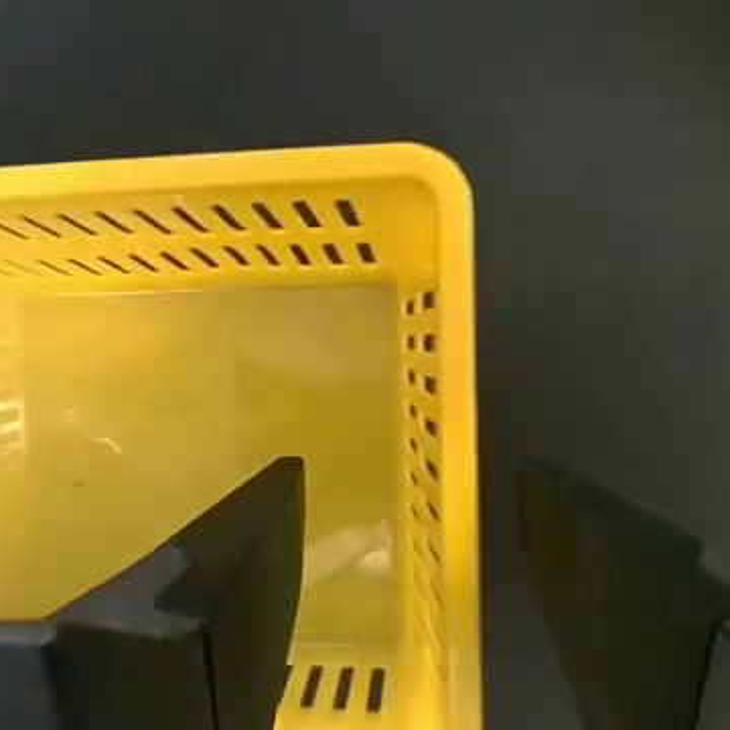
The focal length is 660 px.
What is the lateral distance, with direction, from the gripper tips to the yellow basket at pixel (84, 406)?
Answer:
left: 8.1cm
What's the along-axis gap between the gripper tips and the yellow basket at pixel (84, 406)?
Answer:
6.1cm
